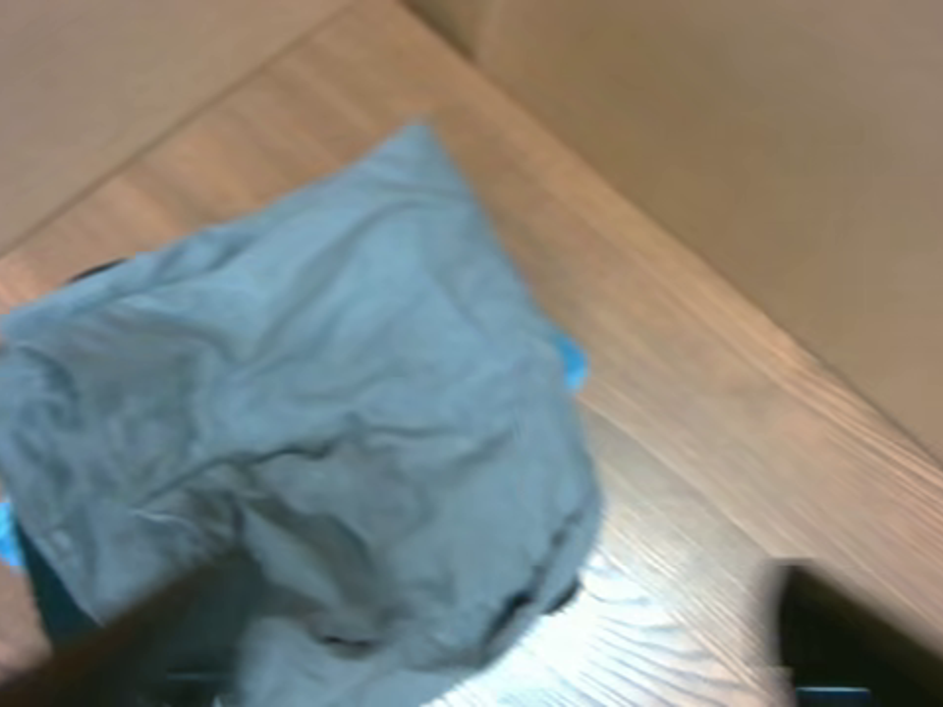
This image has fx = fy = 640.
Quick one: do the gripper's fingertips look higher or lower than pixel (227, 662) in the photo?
The gripper's fingertips are higher in the photo.
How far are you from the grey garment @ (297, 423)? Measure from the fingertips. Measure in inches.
The distance separating the grey garment @ (297, 423) from the fingertips is 9.9 inches.
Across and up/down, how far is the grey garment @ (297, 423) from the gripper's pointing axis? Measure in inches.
The sideways and vertical offset from the gripper's axis to the grey garment @ (297, 423) is 4.3 inches to the left and 4.0 inches down.
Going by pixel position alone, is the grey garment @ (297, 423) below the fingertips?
No.
